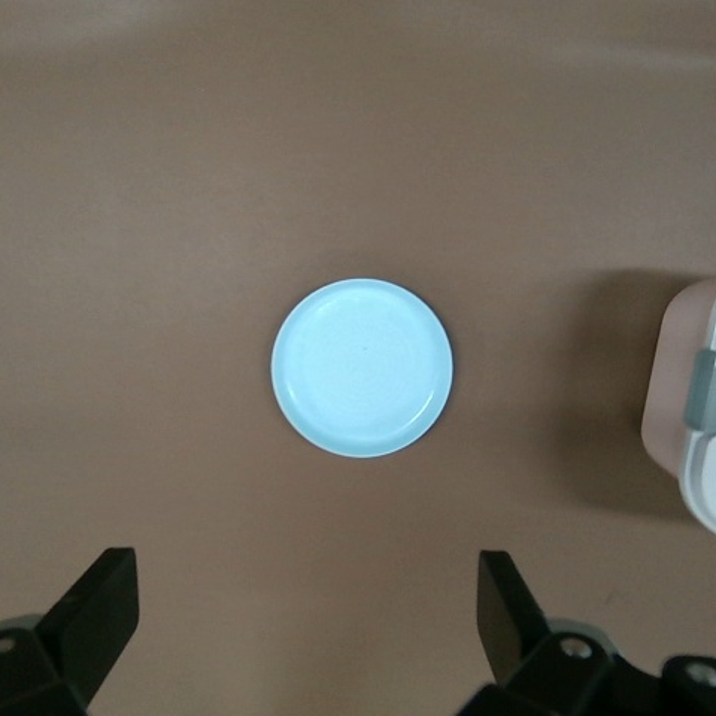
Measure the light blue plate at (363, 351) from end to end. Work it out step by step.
Real span ≈ 18.5 cm
Edges: (272, 368), (451, 368)
Span in the image = 451 − 272 = 179 px
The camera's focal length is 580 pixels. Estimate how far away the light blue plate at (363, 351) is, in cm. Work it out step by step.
Distance = focal length × real span / span in the image = 580 × 18.5 / 179 = 59.9 cm
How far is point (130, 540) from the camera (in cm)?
65.2
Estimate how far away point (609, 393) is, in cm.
60.3
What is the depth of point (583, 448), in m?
0.612
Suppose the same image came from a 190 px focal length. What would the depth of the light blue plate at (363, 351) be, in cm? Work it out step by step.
Distance = focal length × real span / span in the image = 190 × 18.5 / 179 = 19.6 cm
